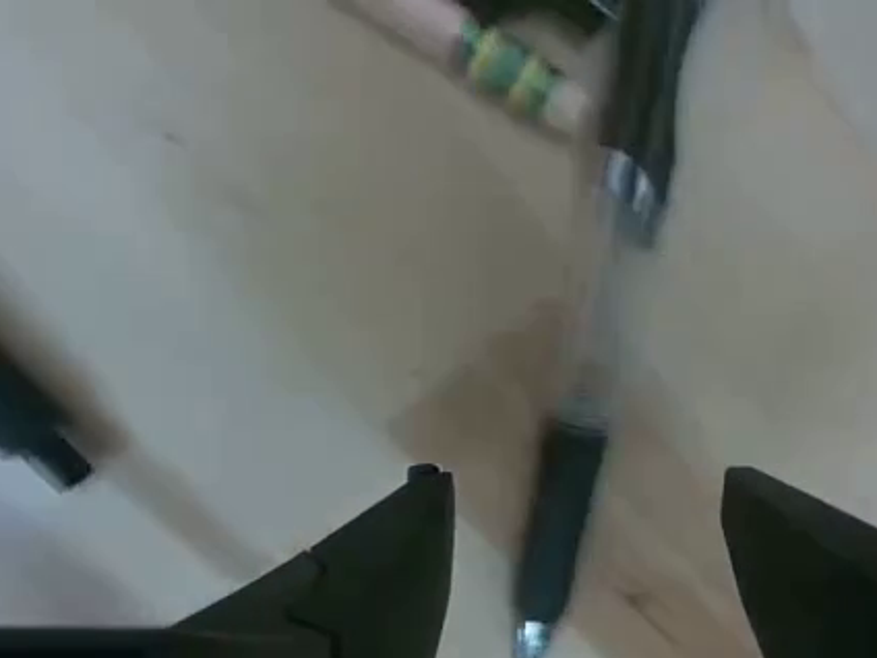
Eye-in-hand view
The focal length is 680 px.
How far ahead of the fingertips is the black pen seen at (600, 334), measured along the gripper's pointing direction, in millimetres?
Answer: 13 mm
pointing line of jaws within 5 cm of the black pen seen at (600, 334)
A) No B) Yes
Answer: B) Yes
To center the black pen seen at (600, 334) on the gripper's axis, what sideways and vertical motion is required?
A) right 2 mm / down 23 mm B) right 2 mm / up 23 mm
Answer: B) right 2 mm / up 23 mm
